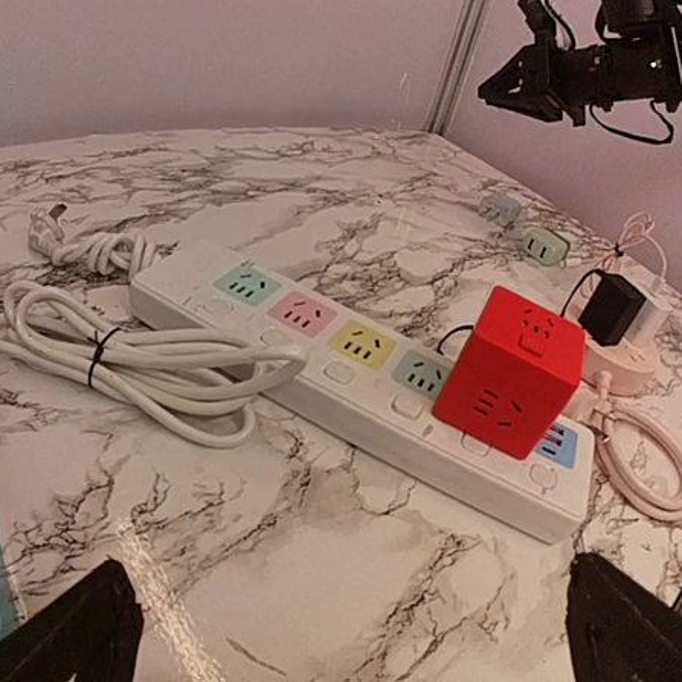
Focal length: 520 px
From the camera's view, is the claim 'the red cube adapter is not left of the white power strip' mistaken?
no
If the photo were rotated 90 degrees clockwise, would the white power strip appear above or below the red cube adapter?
above
